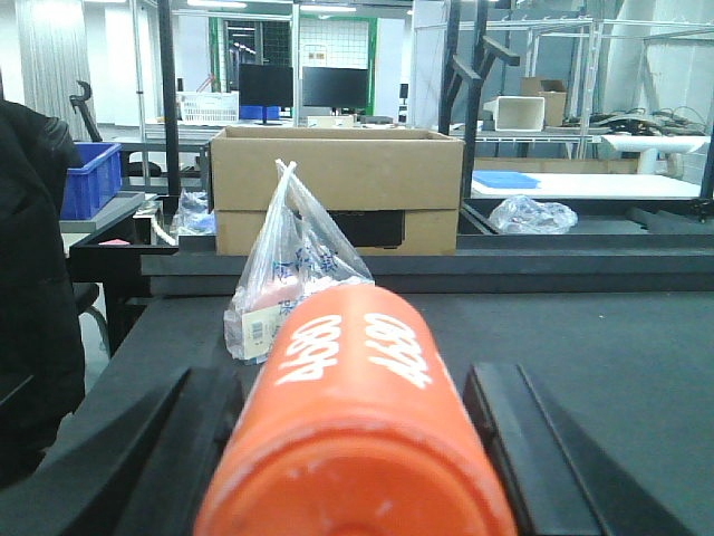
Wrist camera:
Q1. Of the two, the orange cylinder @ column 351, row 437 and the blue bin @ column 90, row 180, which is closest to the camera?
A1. The orange cylinder

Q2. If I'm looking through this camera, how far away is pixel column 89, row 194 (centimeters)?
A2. 149.3 cm

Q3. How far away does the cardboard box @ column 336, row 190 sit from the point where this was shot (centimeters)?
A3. 96.8 cm

